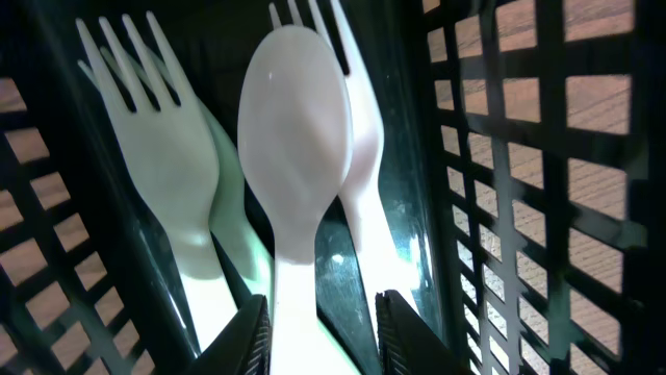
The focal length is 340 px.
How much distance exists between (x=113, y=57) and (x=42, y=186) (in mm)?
52

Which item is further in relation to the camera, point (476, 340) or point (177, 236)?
point (476, 340)

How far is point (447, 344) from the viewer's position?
5.55 inches

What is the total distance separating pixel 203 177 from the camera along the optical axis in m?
0.108

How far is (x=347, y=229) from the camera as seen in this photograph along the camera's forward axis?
0.401 feet

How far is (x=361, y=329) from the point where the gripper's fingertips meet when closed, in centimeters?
4.7

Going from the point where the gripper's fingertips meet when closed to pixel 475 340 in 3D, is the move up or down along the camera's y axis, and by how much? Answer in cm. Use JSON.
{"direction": "down", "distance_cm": 2.9}

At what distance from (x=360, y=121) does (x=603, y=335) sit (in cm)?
14.6

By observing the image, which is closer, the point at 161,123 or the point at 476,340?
the point at 161,123

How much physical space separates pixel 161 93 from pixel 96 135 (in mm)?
27

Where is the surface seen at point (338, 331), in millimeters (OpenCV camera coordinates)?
(1, 57, 134)

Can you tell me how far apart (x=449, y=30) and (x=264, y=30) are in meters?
0.056

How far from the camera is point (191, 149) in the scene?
0.105 m

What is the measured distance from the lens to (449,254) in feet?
0.418

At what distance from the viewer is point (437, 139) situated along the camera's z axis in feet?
0.371

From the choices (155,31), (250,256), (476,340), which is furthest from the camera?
(476,340)

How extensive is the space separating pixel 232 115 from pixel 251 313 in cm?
6.1

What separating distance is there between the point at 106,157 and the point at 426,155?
0.106 m

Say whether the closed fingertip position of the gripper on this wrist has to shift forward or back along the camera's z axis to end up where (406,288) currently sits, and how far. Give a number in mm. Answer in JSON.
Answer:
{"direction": "forward", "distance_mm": 35}

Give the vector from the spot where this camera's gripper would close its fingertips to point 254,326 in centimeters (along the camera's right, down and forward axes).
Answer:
(-1.7, -0.3, -2.2)

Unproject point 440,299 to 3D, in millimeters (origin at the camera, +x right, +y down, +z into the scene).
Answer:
(42, 44, 133)

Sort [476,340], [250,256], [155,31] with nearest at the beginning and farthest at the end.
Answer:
[155,31] < [250,256] < [476,340]

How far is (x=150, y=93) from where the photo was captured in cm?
10.3

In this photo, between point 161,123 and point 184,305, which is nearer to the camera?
point 161,123

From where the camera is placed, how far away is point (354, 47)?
10.1cm

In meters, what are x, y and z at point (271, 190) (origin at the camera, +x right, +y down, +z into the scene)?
(-0.020, 0.001, 0.108)

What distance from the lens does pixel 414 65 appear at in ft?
0.348
